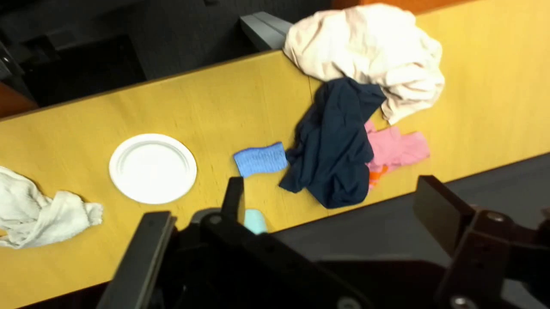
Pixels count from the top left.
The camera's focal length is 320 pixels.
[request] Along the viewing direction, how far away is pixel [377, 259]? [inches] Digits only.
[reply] 28.8
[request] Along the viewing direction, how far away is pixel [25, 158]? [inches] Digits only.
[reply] 24.2
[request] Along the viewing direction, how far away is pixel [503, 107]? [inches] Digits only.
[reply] 30.0
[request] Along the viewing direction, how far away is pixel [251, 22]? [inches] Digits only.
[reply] 42.5
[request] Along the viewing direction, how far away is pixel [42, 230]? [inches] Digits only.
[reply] 25.2
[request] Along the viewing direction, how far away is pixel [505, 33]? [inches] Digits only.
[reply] 26.5
